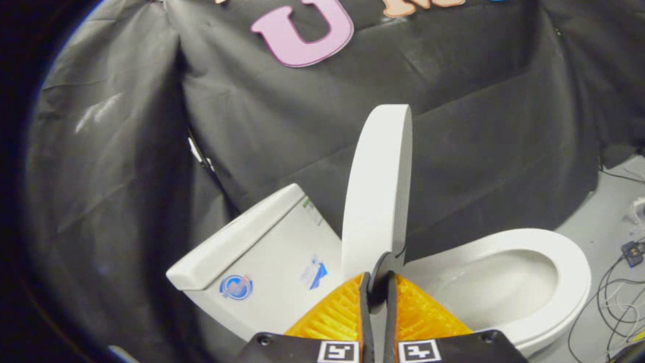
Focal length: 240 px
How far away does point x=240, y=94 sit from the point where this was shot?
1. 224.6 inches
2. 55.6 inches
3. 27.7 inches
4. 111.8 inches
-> 3
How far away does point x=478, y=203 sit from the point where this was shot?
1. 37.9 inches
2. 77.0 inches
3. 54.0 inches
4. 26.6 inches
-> 4
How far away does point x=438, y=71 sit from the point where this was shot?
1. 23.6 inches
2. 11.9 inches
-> 1
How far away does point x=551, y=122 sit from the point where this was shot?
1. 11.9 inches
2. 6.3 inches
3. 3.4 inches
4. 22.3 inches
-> 4
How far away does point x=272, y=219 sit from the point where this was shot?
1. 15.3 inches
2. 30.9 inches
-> 1
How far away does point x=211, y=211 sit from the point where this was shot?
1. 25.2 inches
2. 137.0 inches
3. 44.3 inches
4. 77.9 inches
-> 1
